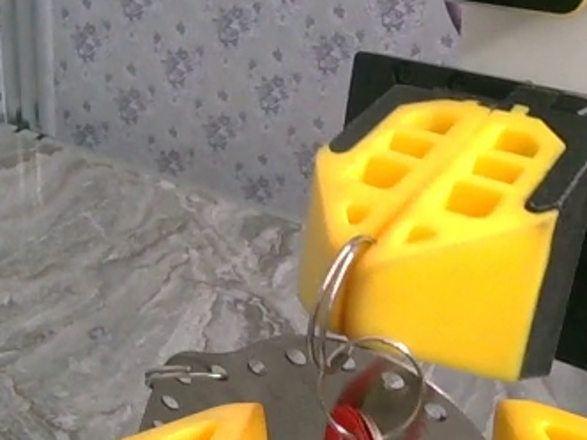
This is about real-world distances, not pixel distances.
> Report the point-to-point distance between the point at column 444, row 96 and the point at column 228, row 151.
688 mm.
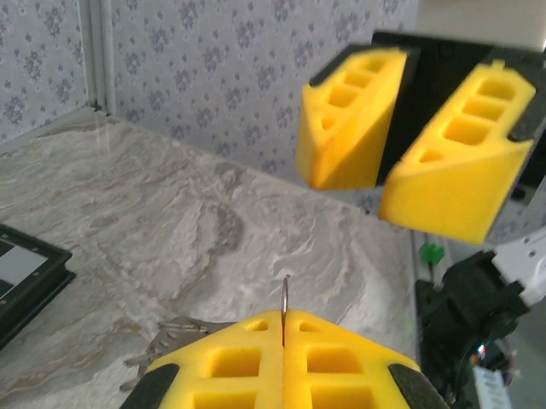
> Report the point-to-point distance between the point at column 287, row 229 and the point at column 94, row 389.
350 mm.
